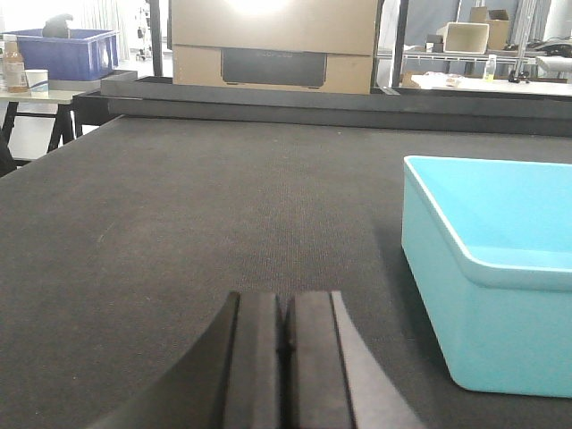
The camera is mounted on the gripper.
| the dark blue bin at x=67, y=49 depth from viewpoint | 1468 millimetres. |
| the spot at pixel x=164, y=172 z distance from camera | 674 millimetres. |
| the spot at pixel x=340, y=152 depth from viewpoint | 822 millimetres. |
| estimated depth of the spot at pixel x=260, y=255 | 452 millimetres. |
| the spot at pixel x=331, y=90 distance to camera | 1016 millimetres. |
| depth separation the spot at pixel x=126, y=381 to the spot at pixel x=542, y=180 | 169 millimetres. |
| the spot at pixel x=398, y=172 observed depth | 722 millimetres. |
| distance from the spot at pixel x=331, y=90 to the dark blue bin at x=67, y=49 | 958 millimetres. |
